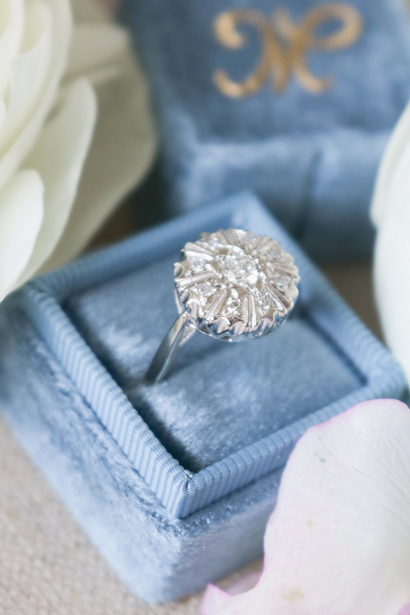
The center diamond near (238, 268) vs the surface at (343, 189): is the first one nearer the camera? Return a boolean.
True
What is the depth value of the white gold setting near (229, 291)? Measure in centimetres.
10.8 cm
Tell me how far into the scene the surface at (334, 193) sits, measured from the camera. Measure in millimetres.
142 mm
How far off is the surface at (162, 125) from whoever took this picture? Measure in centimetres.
14.2 cm
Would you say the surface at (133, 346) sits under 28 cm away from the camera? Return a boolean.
True
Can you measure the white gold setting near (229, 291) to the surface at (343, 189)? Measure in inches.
1.5 in
